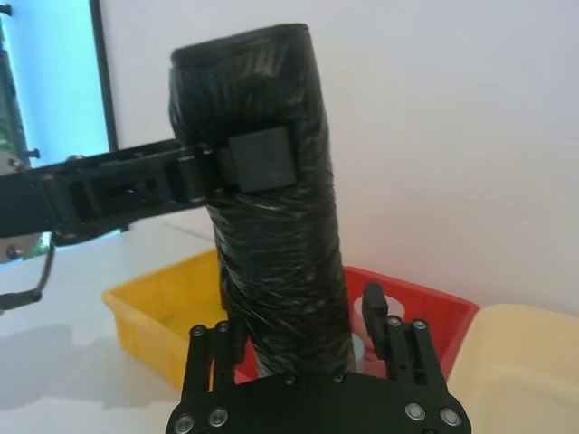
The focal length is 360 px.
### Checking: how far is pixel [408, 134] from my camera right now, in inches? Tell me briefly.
The depth of pixel [408, 134] is 18.5in.

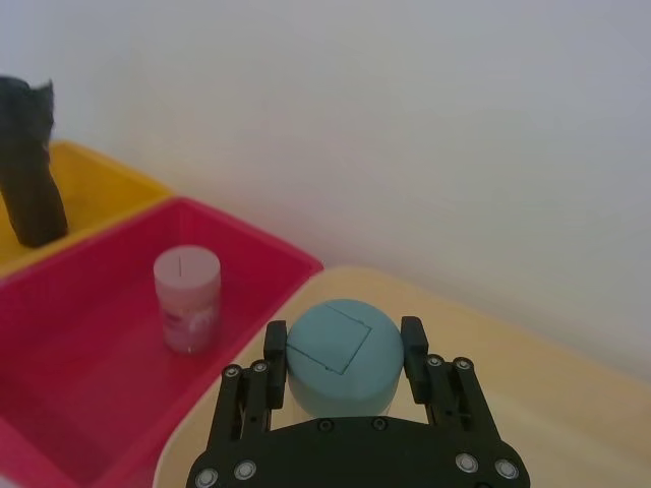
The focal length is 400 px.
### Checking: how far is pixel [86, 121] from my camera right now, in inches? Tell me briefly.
The depth of pixel [86, 121] is 21.5in.

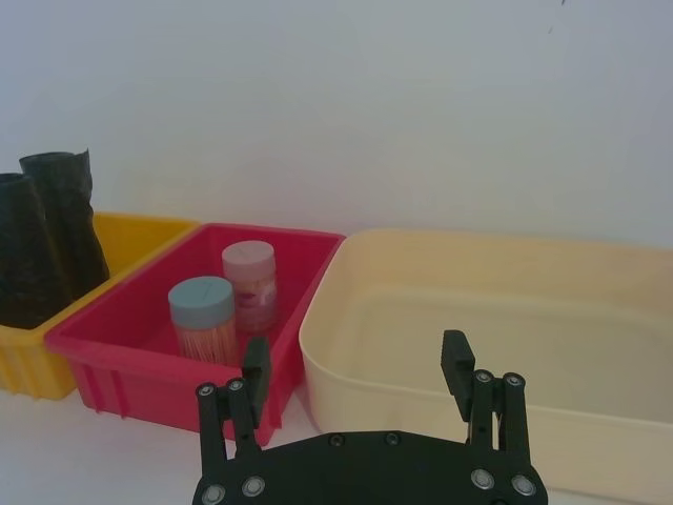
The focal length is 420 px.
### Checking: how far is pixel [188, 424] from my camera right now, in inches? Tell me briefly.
The depth of pixel [188, 424] is 12.1in.

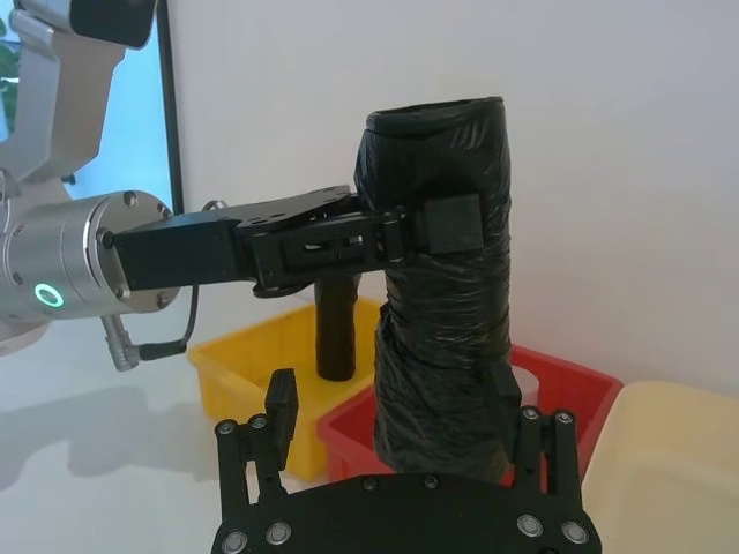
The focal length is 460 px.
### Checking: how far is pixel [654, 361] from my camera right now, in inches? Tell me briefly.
The depth of pixel [654, 361] is 19.0in.

